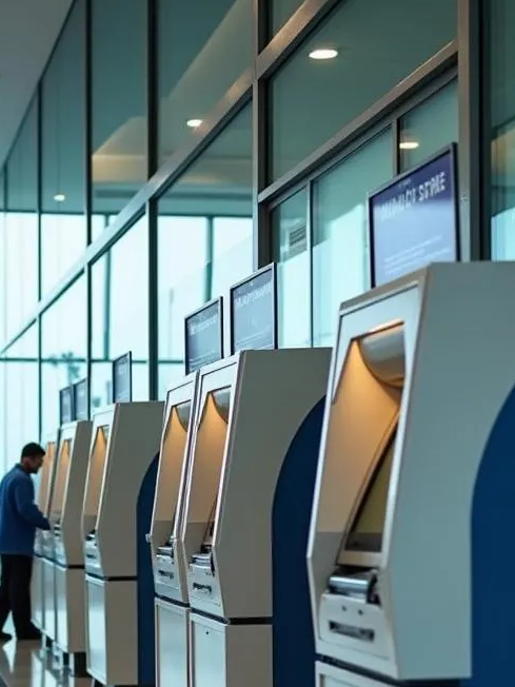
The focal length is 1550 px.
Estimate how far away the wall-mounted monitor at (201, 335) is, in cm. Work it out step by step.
Edge pixels: (221, 298), (185, 373)
Physical size ≈ 39.8 cm
Size in pixels = √((221 - 185)² + (373 - 298)²) = 83 px
Distance from the camera = focal length × physical size / size in pixels = 1550 × 39.8 / 83 = 743.3 cm
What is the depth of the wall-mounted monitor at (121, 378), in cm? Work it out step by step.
Edge pixels: (122, 354), (122, 403)
Physical size ≈ 30.2 cm
Size in pixels = 403 - 354 = 49 px
Distance from the camera = focal length × physical size / size in pixels = 1550 × 30.2 / 49 = 955.3 cm
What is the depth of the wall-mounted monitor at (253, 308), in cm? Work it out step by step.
Edge pixels: (260, 269), (261, 349)
Physical size ≈ 34.5 cm
Size in pixels = √((261 - 260)² + (349 - 269)²) = 80 px
Distance from the camera = focal length × physical size / size in pixels = 1550 × 34.5 / 80 = 668.4 cm
